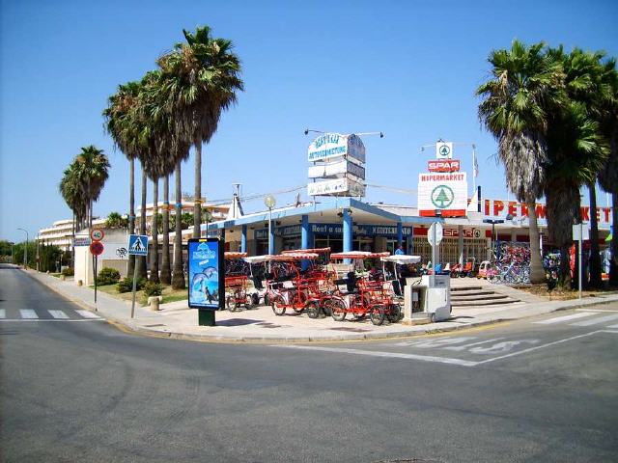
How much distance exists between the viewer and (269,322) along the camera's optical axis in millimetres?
17891

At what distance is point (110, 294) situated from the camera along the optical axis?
33.3m

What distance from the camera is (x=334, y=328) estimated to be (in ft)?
52.9

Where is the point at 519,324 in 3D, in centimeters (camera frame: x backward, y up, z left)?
(-1717, -293, -664)

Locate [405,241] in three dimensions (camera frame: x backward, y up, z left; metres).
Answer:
(-42.47, -0.79, -7.47)

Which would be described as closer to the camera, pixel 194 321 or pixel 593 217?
pixel 194 321

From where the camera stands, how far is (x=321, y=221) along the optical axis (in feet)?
127

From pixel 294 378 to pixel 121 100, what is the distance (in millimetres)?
33714

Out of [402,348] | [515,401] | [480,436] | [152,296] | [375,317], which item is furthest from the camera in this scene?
[152,296]

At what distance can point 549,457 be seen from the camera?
17.4ft

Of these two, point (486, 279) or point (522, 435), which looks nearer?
point (522, 435)

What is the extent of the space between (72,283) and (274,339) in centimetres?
4300

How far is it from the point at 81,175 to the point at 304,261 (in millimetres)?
32078

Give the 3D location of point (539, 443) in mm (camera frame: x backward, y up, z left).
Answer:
(-5707, -2215, -2407)

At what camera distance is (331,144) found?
3712 centimetres

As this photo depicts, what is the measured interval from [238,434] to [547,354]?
7.63m

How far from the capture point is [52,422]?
653cm

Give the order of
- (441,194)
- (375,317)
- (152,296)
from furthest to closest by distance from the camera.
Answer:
(441,194) > (152,296) > (375,317)

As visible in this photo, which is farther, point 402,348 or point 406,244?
point 406,244

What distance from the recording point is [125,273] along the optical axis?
52.4 meters

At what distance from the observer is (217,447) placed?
5621mm

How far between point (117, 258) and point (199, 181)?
2619 centimetres

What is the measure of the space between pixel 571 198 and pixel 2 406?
1003 inches
